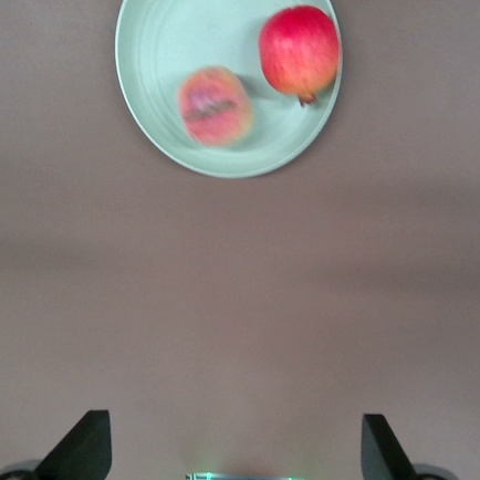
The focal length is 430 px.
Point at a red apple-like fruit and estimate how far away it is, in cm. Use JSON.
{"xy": [212, 98], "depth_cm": 39.7}
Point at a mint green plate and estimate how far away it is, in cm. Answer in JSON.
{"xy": [168, 39], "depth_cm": 43.8}
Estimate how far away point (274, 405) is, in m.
0.630
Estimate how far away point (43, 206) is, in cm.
51.2
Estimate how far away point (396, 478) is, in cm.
11.3
